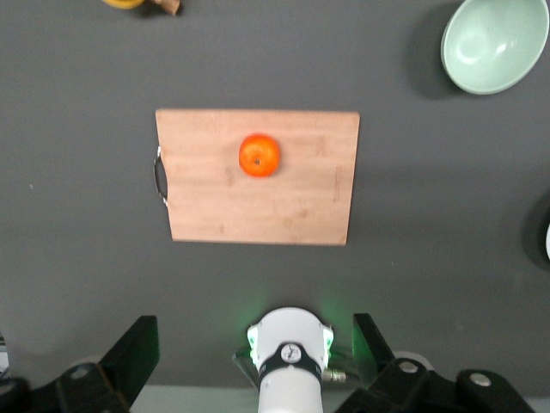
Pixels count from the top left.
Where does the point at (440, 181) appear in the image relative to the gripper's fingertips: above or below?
Above
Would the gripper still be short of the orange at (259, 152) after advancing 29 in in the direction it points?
No
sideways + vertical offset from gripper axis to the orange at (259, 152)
0.7 in to the left, 4.7 in up
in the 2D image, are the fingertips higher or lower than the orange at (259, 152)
Lower
